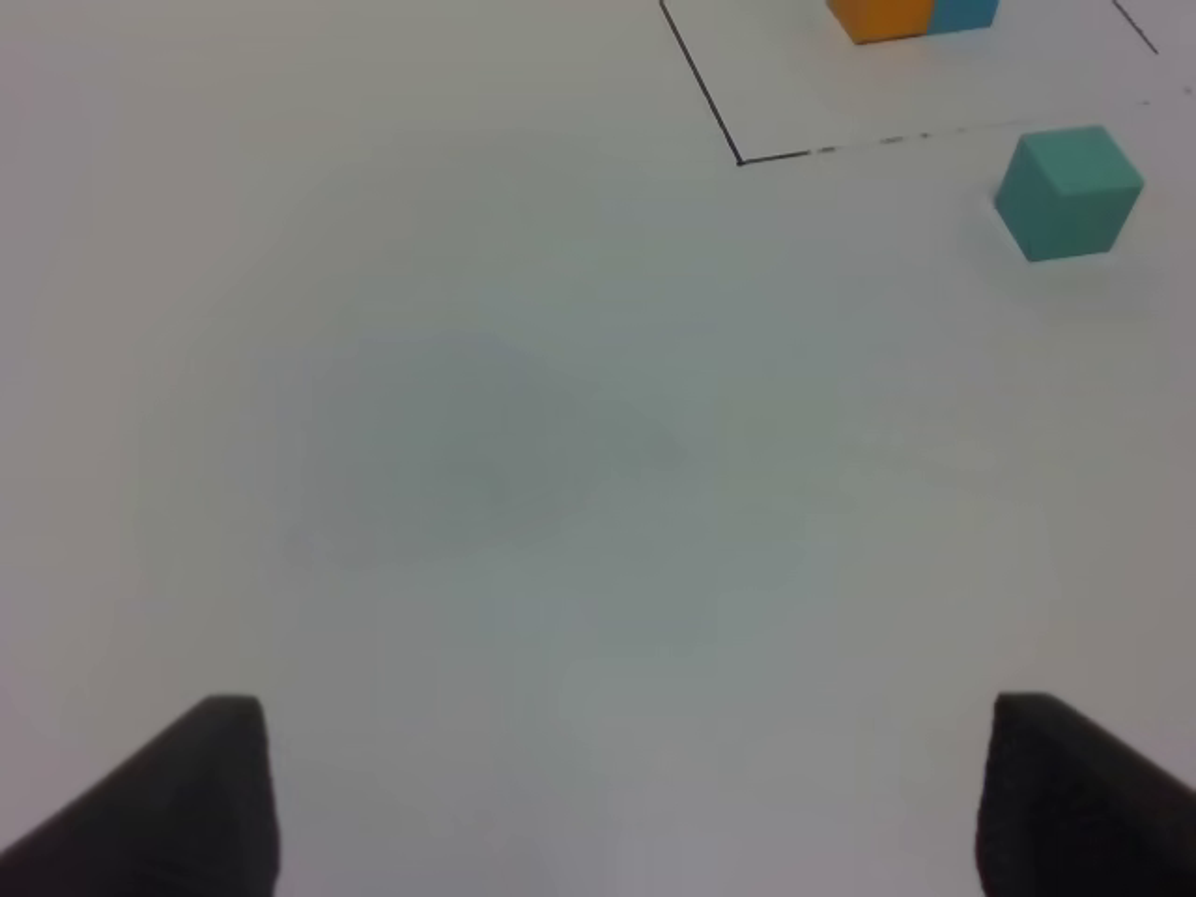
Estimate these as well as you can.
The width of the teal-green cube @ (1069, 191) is six centimetres.
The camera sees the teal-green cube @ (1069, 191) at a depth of forty-seven centimetres.
